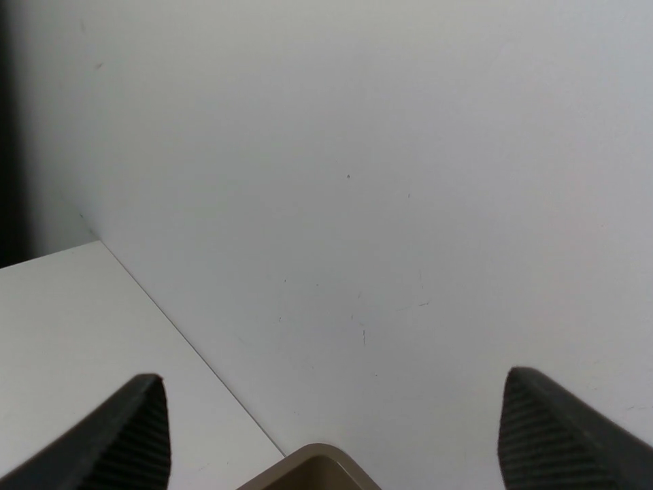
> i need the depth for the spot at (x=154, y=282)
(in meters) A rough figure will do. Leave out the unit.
0.83
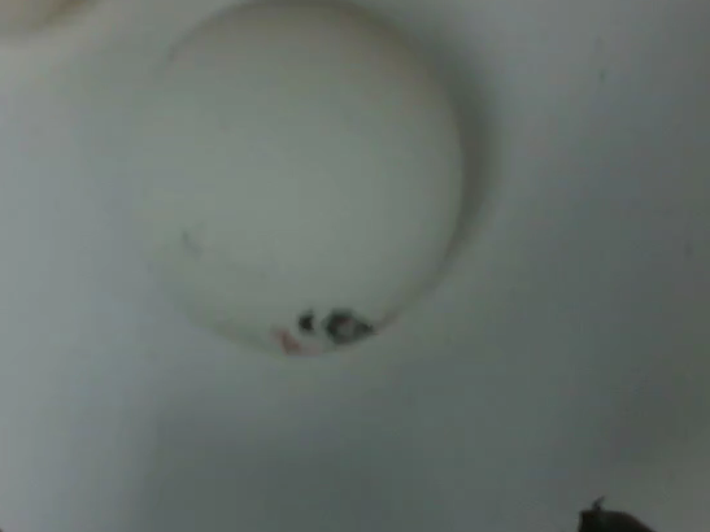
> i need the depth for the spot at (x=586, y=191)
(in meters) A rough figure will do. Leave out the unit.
0.16
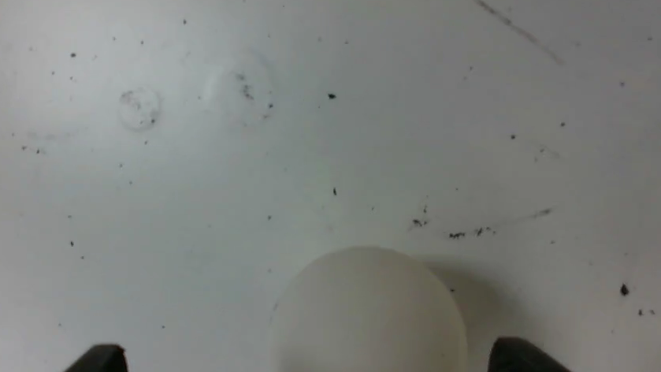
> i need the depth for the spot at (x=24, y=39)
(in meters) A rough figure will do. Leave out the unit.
0.19
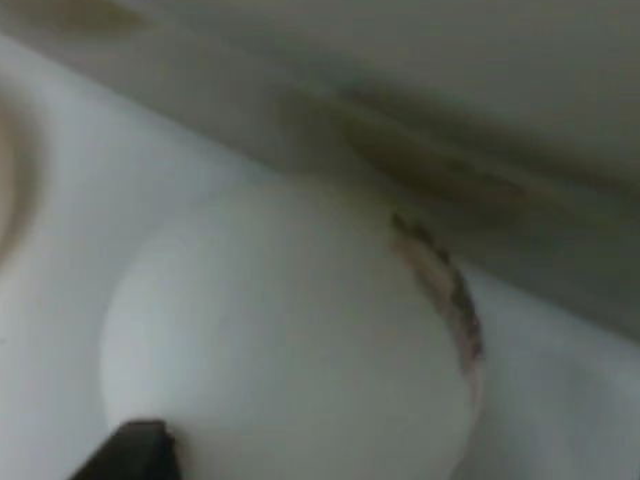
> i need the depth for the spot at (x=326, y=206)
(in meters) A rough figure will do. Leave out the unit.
0.13
